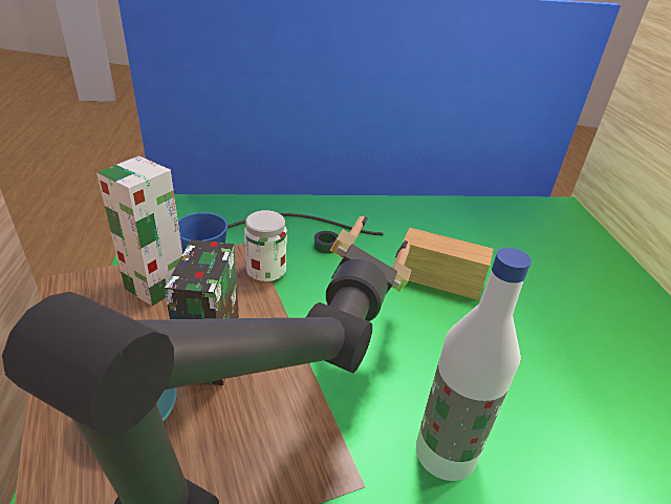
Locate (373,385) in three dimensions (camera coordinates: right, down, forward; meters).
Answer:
(0.053, 0.186, 0.686)

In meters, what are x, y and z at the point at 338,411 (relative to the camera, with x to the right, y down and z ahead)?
(0.003, 0.209, 0.649)

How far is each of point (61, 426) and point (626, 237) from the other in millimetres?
1045

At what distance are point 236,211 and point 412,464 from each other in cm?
62.8

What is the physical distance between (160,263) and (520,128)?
0.897 meters

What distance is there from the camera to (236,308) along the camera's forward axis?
0.704m

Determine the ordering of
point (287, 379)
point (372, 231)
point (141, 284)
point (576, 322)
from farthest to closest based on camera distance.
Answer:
point (372, 231) > point (576, 322) > point (141, 284) > point (287, 379)

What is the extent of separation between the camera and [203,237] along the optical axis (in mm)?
888

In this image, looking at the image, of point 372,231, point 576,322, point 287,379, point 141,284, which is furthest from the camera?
point 372,231

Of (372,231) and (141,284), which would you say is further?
(372,231)

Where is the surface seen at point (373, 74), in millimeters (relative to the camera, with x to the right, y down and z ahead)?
(84, -390, 1079)

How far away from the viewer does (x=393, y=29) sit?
3.378ft

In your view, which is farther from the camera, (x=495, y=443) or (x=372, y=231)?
(x=372, y=231)

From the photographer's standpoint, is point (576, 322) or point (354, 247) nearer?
point (354, 247)

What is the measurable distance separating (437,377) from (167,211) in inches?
17.97

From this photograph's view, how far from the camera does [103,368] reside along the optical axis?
24.1 cm

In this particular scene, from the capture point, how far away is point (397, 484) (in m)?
0.573

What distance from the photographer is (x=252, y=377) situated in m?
0.682

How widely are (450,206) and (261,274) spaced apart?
1.612 ft

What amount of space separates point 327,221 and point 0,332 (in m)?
0.722

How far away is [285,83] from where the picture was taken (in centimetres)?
107.2

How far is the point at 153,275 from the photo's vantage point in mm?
757

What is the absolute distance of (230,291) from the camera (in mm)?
654
